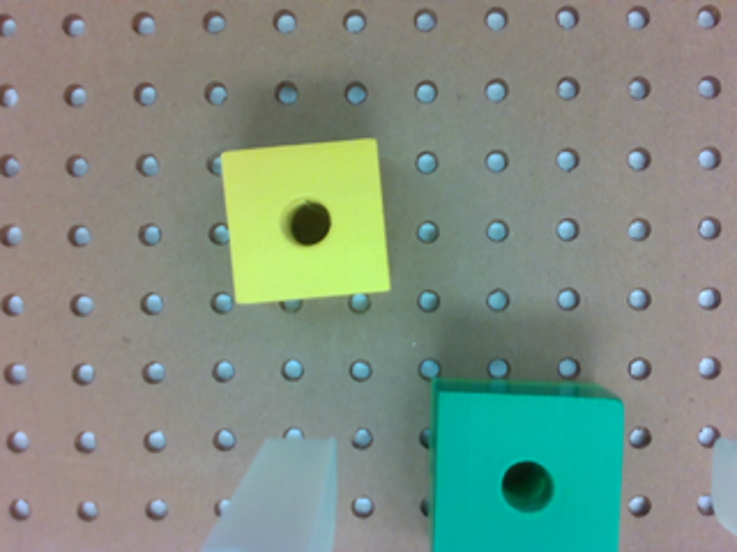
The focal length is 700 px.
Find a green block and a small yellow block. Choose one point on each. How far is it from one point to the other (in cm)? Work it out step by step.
Green block: at (526, 454), depth ≈ 22.8 cm
Small yellow block: at (302, 203), depth ≈ 23.7 cm
Gap across the image ≈ 11.0 cm
Depth gap = 23.7 - 22.8 = 0.9 cm
Distance = √(gap across the image² + depth gap²) = √(11.0² + 0.9²) = 11.0 cm
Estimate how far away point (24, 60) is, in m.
0.256
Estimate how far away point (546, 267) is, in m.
0.257
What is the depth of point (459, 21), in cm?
25.4
